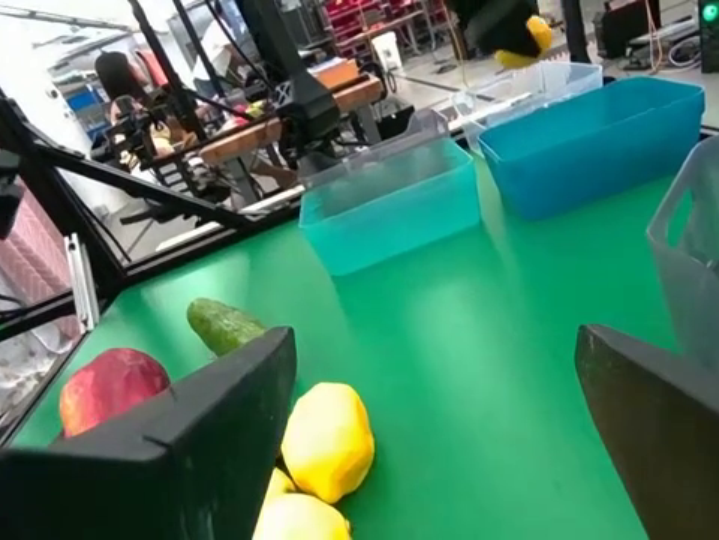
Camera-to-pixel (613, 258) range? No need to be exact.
41 centimetres
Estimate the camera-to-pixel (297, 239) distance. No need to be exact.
75 centimetres
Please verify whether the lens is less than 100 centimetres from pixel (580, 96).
Yes
